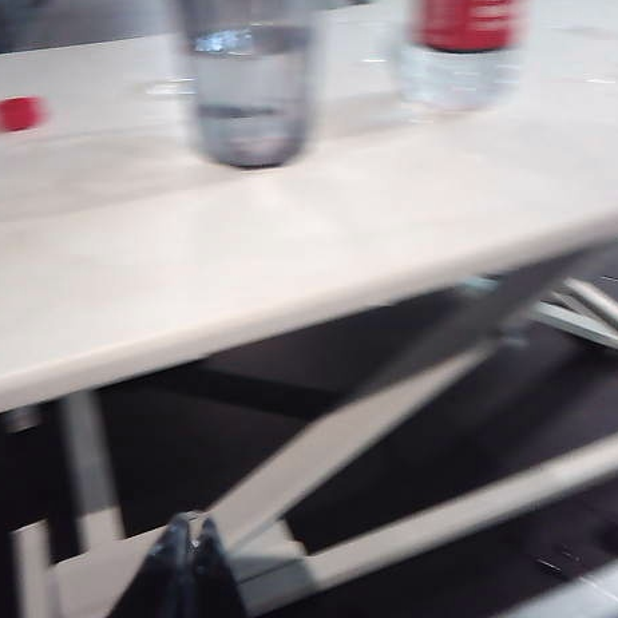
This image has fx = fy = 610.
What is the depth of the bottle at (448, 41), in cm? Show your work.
Physical span ≈ 6.7 cm
Endpoints: (408, 40), (513, 43)
Span in the image = √((513 - 408)² + (43 - 40)²) = 105 px
Distance from the camera = focal length · physical span / span in the image = 610 · 6.7 / 105 = 38.9 cm
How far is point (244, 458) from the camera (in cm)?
57.0
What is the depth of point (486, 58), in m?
0.377
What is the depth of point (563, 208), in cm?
29.6
